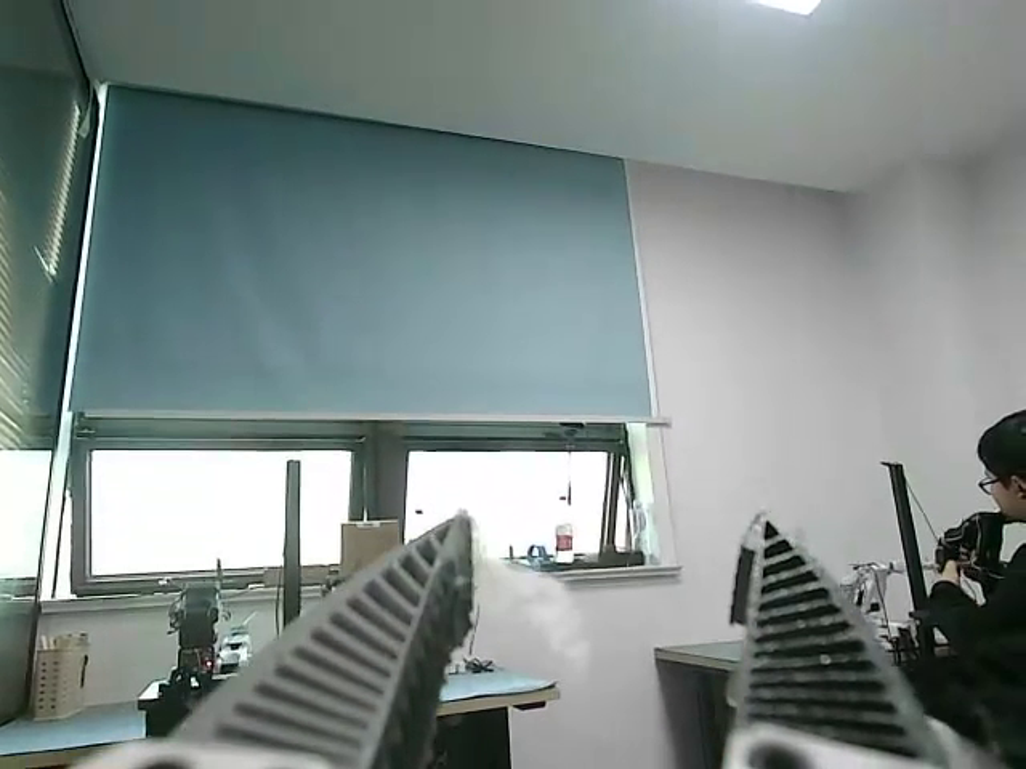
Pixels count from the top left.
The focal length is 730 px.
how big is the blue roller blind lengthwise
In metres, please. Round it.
About 1.5 meters

